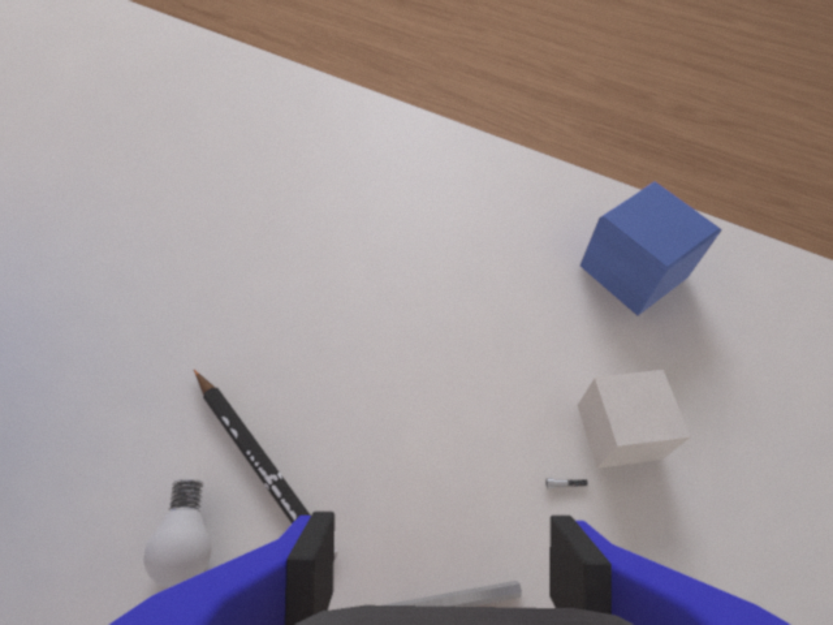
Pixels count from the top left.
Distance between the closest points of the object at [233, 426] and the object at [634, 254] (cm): 17.9 centimeters
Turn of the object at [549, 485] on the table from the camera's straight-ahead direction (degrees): 90°
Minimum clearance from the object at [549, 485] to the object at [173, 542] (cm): 13.5 centimeters
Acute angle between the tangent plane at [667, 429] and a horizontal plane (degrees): 0°
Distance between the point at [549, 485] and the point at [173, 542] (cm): 14.6 centimeters
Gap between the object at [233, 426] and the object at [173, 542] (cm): 1.9 centimeters
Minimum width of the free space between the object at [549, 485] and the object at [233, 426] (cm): 8.9 centimeters
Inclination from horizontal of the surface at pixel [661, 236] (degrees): 0°
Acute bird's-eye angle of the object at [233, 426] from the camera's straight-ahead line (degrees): 40°
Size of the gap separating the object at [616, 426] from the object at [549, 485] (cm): 0.8 centimeters
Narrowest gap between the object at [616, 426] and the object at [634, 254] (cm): 4.4 centimeters
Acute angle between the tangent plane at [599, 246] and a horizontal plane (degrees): 90°
